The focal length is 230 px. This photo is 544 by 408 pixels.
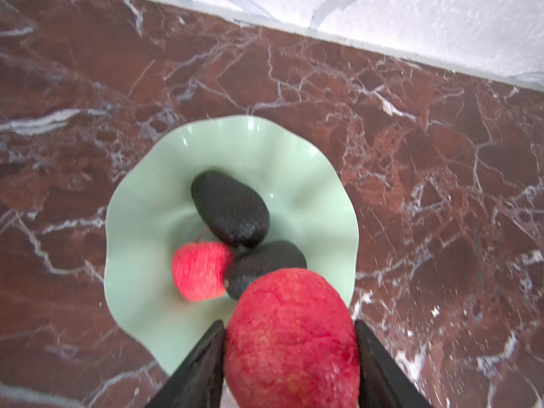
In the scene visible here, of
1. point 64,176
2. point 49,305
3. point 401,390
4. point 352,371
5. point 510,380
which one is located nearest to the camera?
point 401,390

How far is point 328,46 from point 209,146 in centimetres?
27.2

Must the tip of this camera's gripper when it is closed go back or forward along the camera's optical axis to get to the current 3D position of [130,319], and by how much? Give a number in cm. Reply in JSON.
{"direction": "forward", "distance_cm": 9.4}

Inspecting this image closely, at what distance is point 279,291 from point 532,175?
57.8 cm

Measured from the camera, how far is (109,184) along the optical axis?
0.858 ft

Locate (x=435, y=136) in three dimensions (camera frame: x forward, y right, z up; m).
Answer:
(0.367, 0.278, 0.107)

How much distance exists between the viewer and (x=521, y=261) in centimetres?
34.3

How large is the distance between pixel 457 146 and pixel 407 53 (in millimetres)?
188

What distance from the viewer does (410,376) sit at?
0.891 ft

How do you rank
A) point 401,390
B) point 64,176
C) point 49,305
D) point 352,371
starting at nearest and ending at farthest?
point 401,390
point 352,371
point 49,305
point 64,176

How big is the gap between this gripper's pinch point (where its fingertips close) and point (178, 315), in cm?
15.1

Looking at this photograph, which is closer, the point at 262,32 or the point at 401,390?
the point at 401,390

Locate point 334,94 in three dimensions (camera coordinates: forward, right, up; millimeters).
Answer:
(345, 98, 158)

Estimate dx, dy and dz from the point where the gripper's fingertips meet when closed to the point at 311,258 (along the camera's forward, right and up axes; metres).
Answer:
(0.168, 0.040, -0.009)

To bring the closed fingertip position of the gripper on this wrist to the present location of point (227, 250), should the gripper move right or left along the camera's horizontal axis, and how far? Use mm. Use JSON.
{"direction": "left", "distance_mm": 48}

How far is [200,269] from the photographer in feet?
0.68

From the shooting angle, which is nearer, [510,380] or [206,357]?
[206,357]

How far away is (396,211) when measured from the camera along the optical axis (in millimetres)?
320

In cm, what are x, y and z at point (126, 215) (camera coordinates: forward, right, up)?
(20.7, -12.4, -0.9)

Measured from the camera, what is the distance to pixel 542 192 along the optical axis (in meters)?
0.39

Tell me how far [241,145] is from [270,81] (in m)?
0.14

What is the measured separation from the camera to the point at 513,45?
407 millimetres

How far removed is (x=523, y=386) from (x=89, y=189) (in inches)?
23.73

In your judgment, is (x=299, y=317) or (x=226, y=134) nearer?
(x=299, y=317)

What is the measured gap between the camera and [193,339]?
0.20 meters

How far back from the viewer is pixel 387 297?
11.39 inches

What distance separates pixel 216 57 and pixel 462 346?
501 mm
